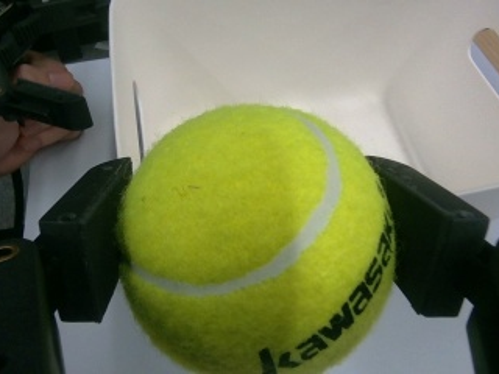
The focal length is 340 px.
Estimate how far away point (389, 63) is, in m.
0.313
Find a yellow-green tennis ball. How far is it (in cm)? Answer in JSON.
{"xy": [258, 264], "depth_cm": 6.6}
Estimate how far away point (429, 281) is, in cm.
7.7
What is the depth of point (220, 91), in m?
0.308
